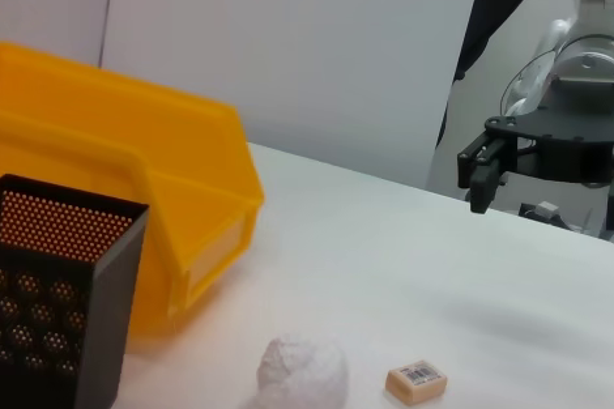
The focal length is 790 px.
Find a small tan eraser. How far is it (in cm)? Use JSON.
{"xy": [416, 382], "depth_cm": 46.9}
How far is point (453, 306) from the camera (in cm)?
60.4
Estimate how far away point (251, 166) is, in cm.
55.2
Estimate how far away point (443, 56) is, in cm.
87.9
